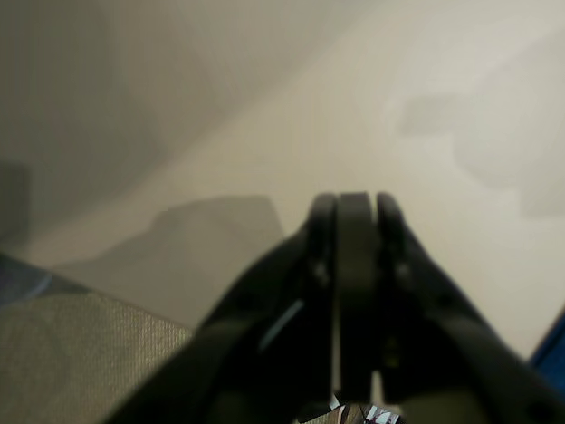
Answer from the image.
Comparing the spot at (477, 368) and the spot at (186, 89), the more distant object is the spot at (186, 89).
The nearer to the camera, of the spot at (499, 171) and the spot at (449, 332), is the spot at (449, 332).
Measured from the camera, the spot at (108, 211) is 17 cm away.
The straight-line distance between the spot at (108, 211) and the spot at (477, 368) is 13 cm.
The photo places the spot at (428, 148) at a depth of 16 cm.
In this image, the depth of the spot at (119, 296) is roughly 17 cm.
